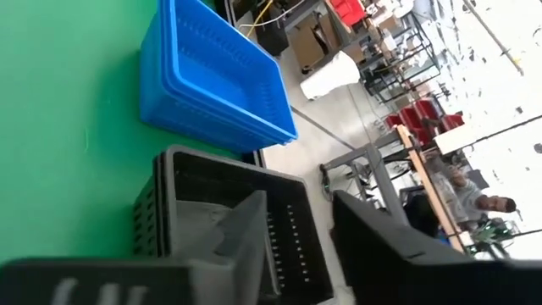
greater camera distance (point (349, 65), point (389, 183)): point (349, 65)
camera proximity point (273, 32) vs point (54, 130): point (54, 130)
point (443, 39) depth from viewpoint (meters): 4.29
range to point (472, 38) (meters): 4.01
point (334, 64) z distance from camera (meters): 2.96
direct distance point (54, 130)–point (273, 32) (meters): 2.76
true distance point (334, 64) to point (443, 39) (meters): 2.57
